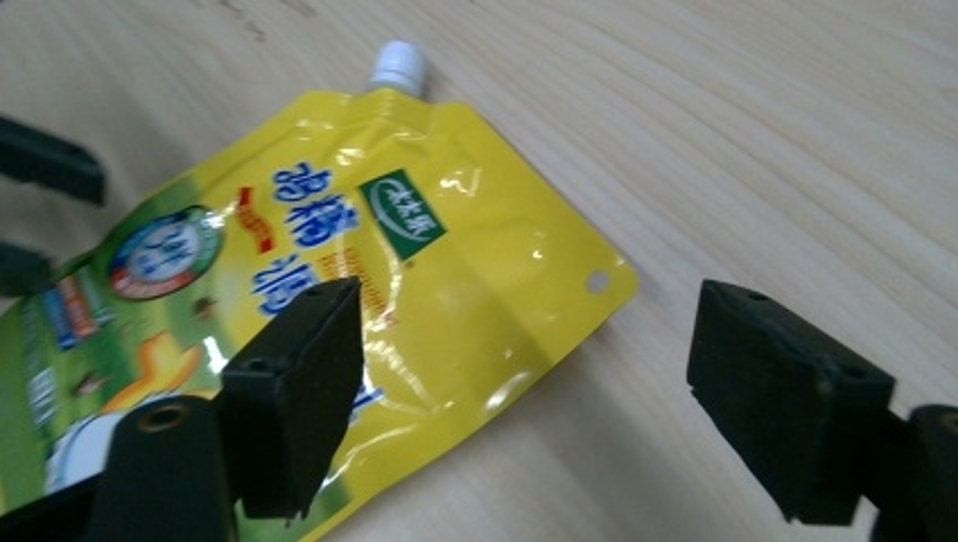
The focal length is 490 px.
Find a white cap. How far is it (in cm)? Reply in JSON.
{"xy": [401, 62], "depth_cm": 21.1}
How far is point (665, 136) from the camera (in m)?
0.194
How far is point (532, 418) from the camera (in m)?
0.160
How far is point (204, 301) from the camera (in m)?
0.171
